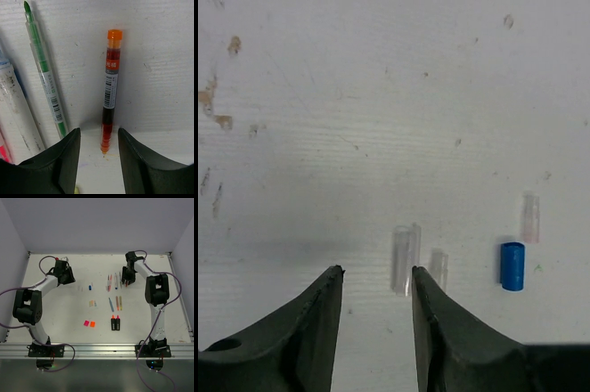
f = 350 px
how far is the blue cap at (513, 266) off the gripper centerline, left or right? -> right: 8.4 centimeters
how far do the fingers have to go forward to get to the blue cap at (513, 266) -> 4.9 centimeters
